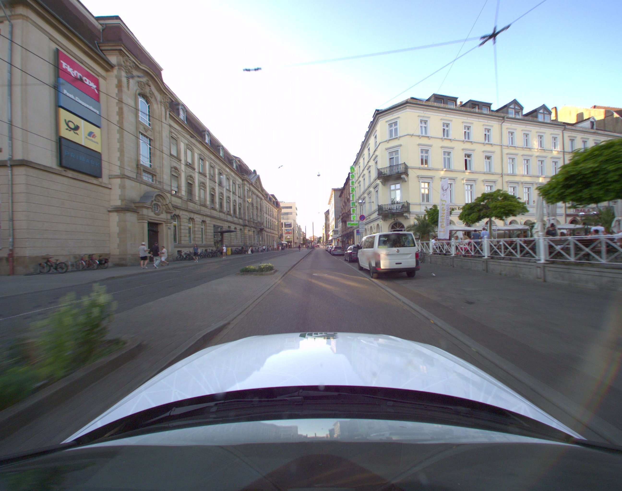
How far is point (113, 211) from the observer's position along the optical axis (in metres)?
19.7

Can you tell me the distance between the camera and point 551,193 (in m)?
7.12

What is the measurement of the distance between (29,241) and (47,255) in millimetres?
1257

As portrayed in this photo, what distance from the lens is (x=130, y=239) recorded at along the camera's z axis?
20211mm

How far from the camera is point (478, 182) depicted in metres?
26.1

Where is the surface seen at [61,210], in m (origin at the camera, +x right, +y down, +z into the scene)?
(-17.58, -2.32, 16.13)

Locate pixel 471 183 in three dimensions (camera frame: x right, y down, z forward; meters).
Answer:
(17.55, -6.69, 26.10)

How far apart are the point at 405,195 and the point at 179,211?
26.5 meters

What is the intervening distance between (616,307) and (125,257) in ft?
87.4

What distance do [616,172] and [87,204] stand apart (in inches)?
1099

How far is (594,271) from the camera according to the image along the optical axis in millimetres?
6093

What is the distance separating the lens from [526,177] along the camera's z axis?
28.1m

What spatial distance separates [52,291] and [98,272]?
5.89 meters

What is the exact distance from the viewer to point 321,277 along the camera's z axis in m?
10.7

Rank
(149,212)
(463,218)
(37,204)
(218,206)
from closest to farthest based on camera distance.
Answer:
1. (463,218)
2. (37,204)
3. (149,212)
4. (218,206)

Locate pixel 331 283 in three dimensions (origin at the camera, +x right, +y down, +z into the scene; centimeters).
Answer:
(60, 148, 892)

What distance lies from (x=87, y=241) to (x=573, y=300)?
87.0 feet

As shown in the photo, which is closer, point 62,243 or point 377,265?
point 377,265

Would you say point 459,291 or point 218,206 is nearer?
point 459,291

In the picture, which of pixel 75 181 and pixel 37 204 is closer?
pixel 37 204

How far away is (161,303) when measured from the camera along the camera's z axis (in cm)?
592

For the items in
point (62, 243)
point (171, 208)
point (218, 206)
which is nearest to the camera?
point (62, 243)

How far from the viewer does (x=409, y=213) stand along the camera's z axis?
2388 cm
